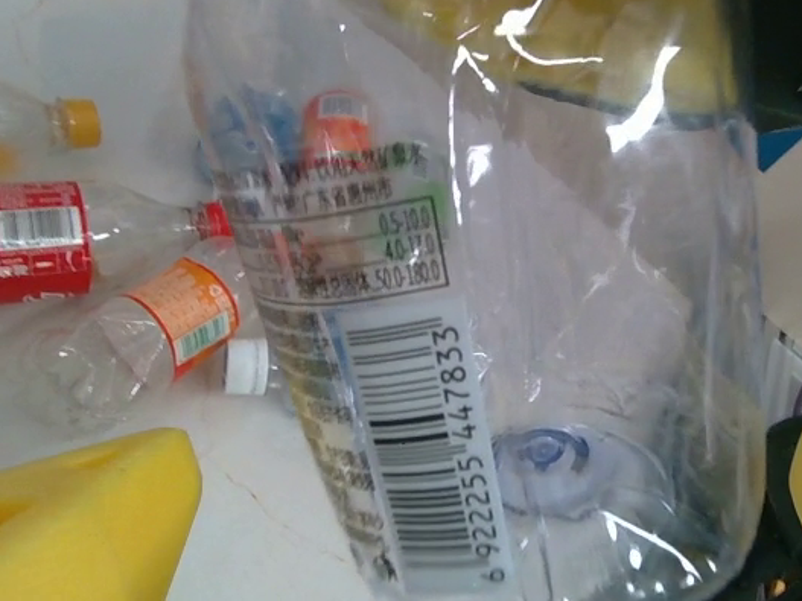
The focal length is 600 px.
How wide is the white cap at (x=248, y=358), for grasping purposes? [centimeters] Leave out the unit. 2.3
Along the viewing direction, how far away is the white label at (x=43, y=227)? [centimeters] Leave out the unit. 29.1
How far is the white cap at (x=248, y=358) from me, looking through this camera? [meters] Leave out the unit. 0.323
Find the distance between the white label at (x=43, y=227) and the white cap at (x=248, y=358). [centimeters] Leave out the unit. 11.8
